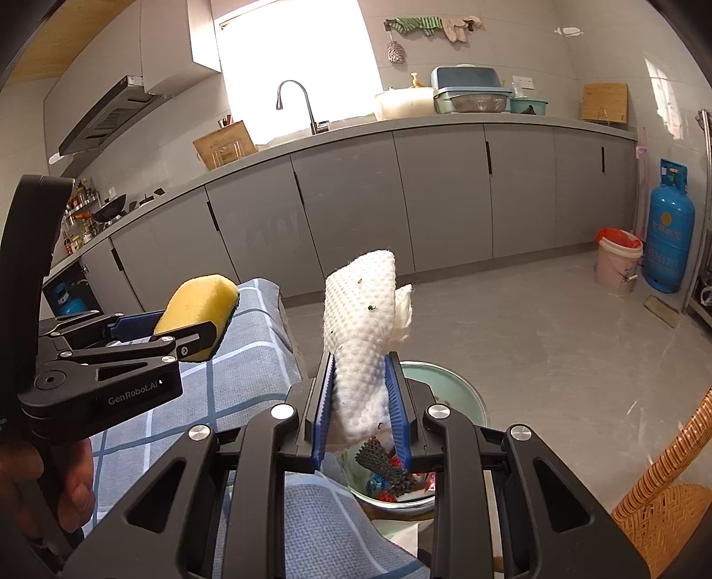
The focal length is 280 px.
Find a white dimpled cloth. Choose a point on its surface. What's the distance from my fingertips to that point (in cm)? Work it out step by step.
Where the fingertips would meet: at (359, 368), depth: about 12.9 cm
White dimpled cloth: at (367, 314), depth: about 12.2 cm
Ahead = object depth - fingertip depth = 12.2 - 12.9 = -0.7 cm
Right of the fingertips: about 0.4 cm
Down from the fingertips: about -2.7 cm
Straight-line distance = sqrt(ahead^2 + right^2 + down^2) = sqrt((-0.7)^2 + 0.4^2 + (-2.7)^2) = 2.8 cm
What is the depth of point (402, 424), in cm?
7.3
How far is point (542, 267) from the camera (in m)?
1.18
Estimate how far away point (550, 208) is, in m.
1.07
